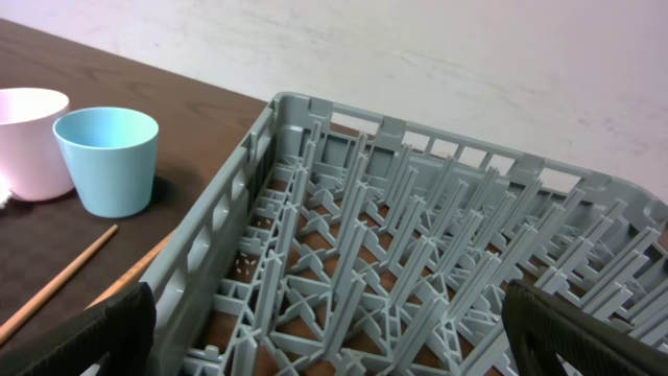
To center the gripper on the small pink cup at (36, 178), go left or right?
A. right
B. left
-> B. left
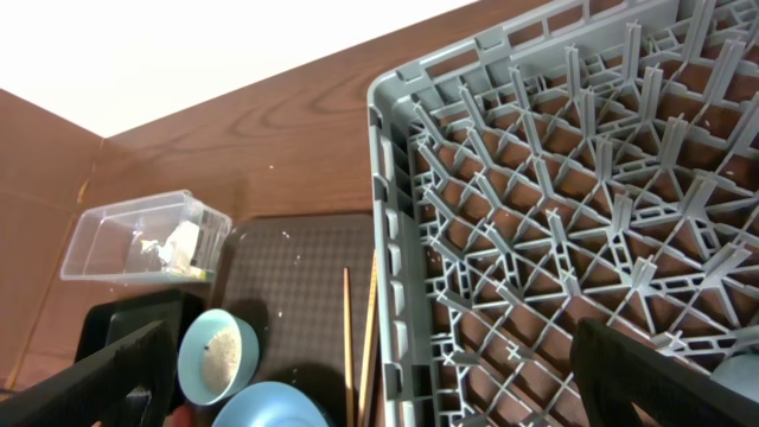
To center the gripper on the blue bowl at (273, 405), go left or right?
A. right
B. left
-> B. left
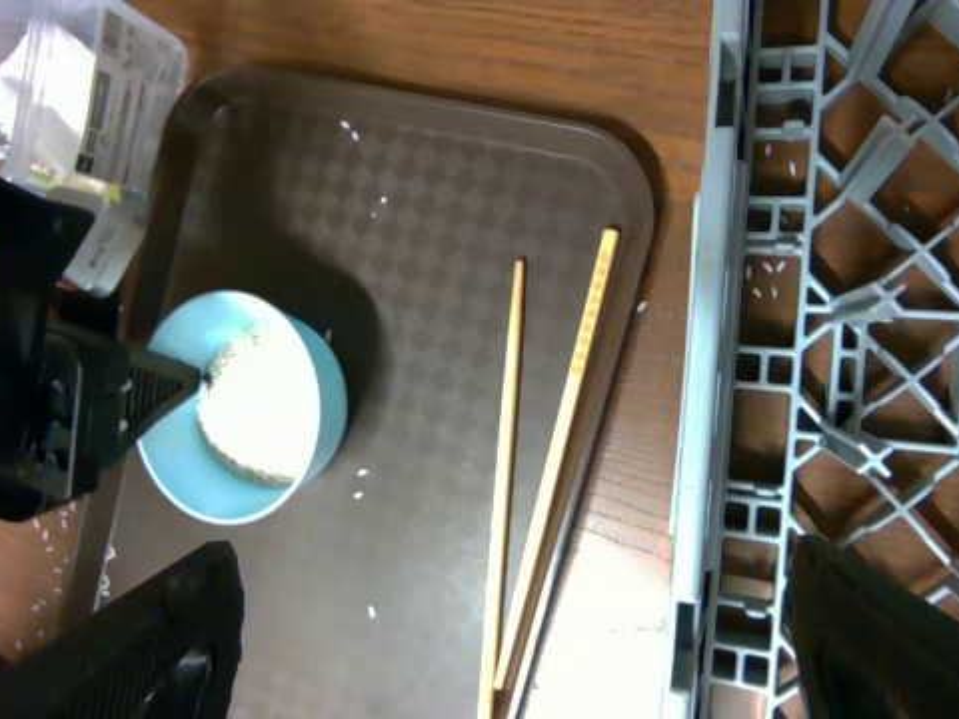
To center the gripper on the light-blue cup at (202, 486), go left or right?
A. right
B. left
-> B. left
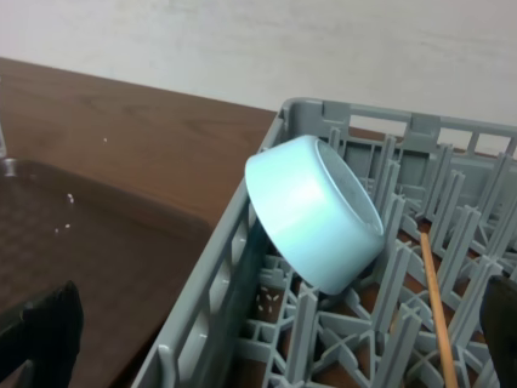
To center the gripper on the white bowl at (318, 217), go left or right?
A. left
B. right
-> B. right
